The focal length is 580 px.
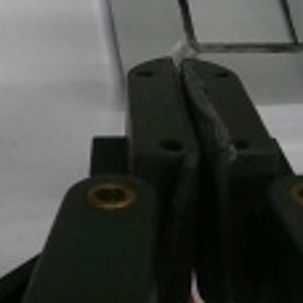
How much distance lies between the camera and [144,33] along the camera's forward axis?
14.1 cm

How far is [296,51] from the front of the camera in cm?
12.6

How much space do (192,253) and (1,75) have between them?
0.086m

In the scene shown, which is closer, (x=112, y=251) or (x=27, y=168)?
(x=112, y=251)

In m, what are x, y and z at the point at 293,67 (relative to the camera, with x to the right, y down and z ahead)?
(0.033, -0.020, 0.136)

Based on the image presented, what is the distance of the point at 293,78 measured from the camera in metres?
0.145

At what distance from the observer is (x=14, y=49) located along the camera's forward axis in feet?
0.508

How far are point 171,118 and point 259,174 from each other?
17 mm

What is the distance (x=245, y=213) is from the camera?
0.084 m

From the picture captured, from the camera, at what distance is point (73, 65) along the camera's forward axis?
0.159 m

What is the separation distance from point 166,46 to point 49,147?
0.043m

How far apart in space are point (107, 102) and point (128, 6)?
2.7cm

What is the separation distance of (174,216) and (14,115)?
7.7cm

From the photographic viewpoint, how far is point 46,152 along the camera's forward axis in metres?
0.148

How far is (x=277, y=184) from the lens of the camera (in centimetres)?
7.8

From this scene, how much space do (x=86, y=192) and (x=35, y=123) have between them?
7.9 centimetres

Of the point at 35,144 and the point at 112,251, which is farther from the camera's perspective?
the point at 35,144

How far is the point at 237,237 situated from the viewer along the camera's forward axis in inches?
3.31

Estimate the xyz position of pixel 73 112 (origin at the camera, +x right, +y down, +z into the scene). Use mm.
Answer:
(-21, -10, 154)

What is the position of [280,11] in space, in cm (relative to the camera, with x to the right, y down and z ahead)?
(4.2, -4.6, 18.7)
